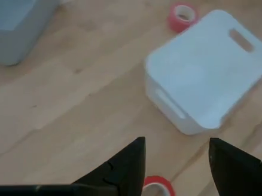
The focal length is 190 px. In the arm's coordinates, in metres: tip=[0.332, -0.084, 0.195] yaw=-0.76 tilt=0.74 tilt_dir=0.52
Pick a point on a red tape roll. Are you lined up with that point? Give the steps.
Red tape roll: pixel (158, 194)
Spot straight below the gripper: (131, 166)
Error right in the picture ≈ 0.041 m
Error up in the picture ≈ -0.040 m
Picture right, in the arm's axes = (cos(yaw), sin(yaw)) = (cos(-0.76), sin(-0.76)) = (0.725, -0.689)
Picture up, in the arm's axes = (-sin(yaw), cos(yaw)) = (0.689, 0.725)
Move = error right · picture right + error up · picture up = 0.041 · (0.725, -0.689) + (-0.040) · (0.689, 0.725) = (0.002, -0.057) m
Goal = tip + move = (0.332, -0.084) + (0.002, -0.057) = (0.334, -0.141) m
Distance to move = √(0.002² + (-0.057)²) = 0.057 m
Lined up (within 0.02 m)? 0.057 ≥ 0.02, so no
